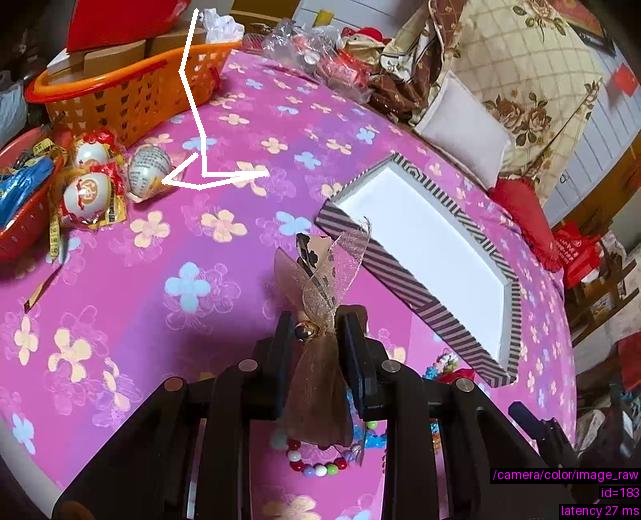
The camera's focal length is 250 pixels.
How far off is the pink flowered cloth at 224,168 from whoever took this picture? The depth is 25.0 cm.
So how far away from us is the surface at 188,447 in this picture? 5.0 cm.
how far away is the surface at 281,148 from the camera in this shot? The camera is 32.0 cm from the surface at 281,148.
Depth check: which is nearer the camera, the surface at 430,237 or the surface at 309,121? The surface at 430,237 is closer.
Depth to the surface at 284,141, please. The surface at 284,141 sits about 33.2 cm away.
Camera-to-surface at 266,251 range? Depth: 22.4 cm.
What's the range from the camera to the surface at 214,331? Depth: 17.0 cm.
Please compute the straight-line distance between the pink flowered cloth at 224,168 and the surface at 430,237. Somewhere around 29.4 cm.
